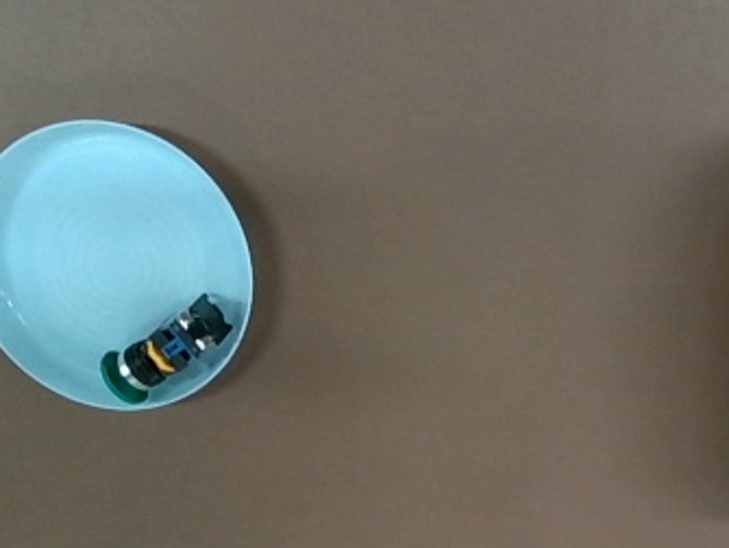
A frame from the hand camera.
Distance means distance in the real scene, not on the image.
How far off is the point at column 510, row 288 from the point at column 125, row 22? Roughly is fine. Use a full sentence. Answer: The straight-line distance between the point at column 125, row 22 and the point at column 510, row 288 is 0.28 m.
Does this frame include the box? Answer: No.
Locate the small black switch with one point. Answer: column 168, row 353
